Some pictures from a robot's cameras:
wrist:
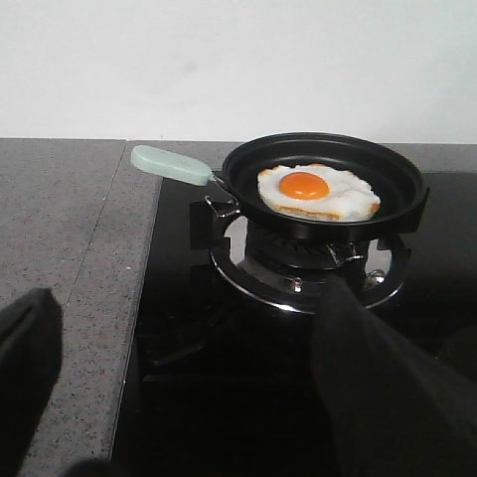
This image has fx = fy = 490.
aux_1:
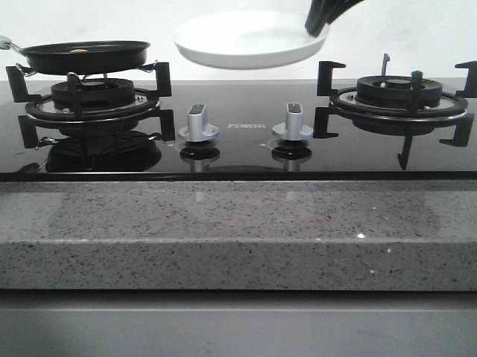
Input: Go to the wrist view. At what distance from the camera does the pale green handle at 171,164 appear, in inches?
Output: 14.7
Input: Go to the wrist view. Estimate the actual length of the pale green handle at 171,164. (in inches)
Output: 2.6
